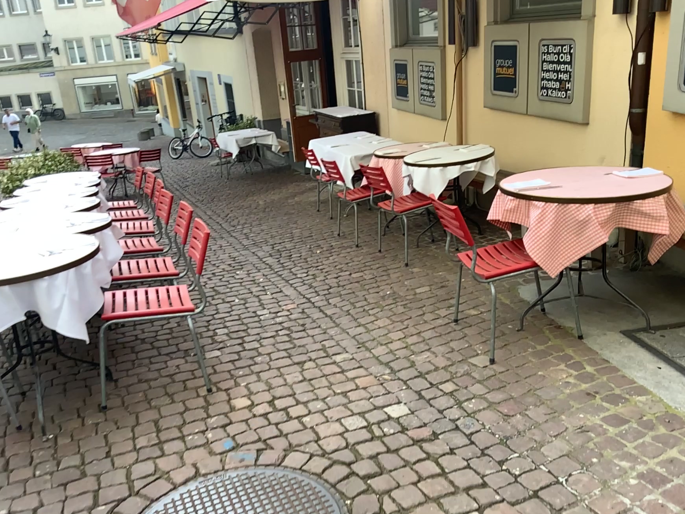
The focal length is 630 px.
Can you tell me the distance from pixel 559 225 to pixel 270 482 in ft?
5.57

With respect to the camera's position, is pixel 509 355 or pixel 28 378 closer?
pixel 509 355

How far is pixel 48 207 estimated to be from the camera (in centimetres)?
411

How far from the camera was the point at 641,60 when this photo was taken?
386 centimetres

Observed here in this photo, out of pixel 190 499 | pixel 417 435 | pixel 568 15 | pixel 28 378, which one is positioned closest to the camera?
pixel 190 499

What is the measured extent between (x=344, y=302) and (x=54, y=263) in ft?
6.21

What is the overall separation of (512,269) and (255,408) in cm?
133

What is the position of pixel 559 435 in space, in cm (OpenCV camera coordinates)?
(81, 67, 234)

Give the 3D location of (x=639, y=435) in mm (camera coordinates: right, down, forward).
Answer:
(1080, 648, 2273)

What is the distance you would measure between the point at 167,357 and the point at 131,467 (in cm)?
107

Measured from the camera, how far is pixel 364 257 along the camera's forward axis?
499 cm

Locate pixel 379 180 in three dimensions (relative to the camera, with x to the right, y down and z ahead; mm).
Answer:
(278, -573, 4750)

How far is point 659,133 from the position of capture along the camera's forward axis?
3806 millimetres

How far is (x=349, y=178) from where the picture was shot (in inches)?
195

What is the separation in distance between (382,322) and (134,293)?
138 cm

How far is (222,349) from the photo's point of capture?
11.4 ft

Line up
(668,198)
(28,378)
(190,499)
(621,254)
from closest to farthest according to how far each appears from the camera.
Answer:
(190,499)
(668,198)
(28,378)
(621,254)

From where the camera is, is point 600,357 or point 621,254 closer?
point 600,357

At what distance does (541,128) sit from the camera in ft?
16.1

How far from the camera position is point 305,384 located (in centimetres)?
298

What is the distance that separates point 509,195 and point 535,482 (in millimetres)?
1463

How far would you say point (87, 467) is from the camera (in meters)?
2.43
